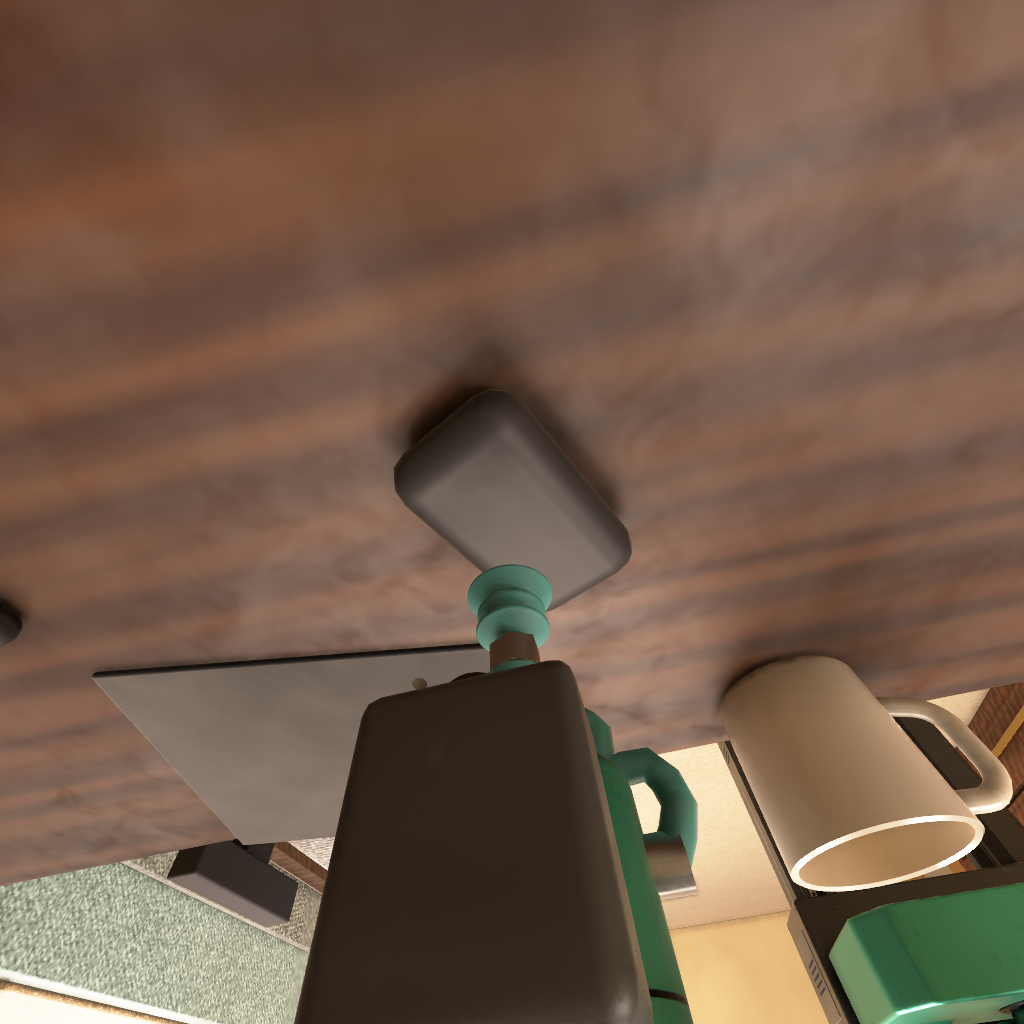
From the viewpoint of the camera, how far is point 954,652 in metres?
0.284

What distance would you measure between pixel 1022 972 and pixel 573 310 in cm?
89.8

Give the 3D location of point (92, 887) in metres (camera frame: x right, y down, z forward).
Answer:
(-1.108, 0.992, 1.193)

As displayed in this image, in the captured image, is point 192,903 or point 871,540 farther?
point 192,903

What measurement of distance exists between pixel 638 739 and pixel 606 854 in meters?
0.311

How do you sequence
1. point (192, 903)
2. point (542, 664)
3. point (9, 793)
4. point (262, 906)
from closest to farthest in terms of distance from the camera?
point (542, 664) → point (9, 793) → point (262, 906) → point (192, 903)

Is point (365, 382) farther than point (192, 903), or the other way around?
point (192, 903)

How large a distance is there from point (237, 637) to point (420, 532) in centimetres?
12.0

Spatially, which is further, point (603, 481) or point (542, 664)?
point (603, 481)

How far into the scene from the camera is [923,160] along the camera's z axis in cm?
13.8

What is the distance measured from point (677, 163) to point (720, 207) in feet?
0.064

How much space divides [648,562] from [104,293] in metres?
0.233

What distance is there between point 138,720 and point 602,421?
1.014 feet

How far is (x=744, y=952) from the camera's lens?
3.107 meters

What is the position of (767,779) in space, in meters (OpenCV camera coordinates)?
(0.139, 0.145, 0.245)

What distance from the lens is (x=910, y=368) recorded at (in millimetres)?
176

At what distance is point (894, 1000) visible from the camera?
0.547 m

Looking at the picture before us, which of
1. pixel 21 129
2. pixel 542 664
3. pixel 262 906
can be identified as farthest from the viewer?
pixel 262 906

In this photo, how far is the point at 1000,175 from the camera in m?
0.142

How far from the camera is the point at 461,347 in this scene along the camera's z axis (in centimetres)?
16.0

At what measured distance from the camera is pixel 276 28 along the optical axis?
0.114 metres

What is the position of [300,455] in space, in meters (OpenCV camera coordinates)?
(-0.084, -0.022, 0.180)

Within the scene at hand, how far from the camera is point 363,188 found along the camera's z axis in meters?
0.133
